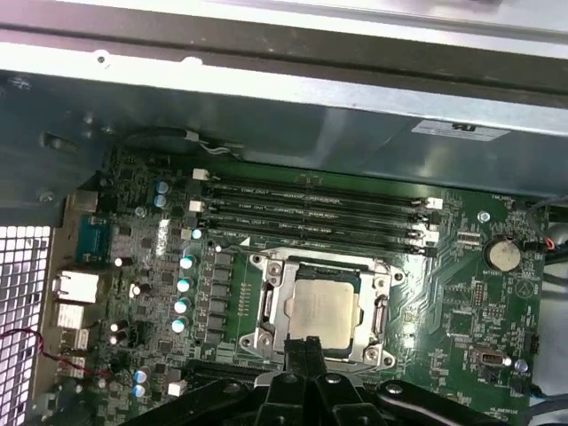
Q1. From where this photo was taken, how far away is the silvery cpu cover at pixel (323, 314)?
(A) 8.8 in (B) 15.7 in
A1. A

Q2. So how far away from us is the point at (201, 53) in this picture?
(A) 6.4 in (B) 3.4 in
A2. B

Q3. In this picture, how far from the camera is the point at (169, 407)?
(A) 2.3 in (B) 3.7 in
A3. B

